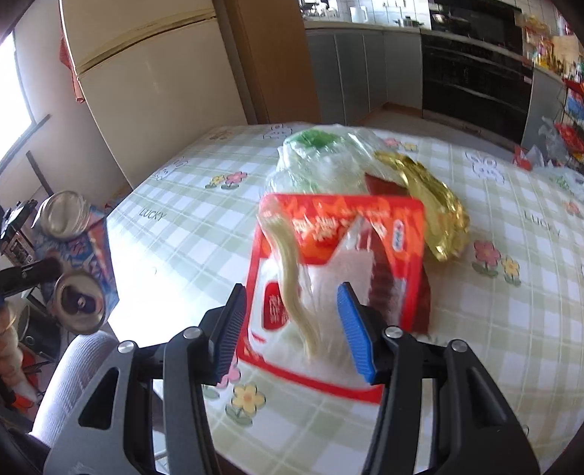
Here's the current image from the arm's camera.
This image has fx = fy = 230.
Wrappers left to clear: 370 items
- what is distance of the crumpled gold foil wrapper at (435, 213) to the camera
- 18 cm.
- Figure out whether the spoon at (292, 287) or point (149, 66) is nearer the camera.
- The spoon at (292, 287).
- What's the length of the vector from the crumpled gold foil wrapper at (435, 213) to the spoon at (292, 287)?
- 14 cm.
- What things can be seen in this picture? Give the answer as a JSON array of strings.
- ["table with a checked floral covering", "white plastic spoon", "red-edged packaging", "crumpled clear and green wrapper", "gold wrapper", "black gripper fingers"]
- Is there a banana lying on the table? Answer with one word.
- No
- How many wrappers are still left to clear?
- There are 370 items left to clear.
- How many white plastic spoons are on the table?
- There is one white plastic spoon on the table.
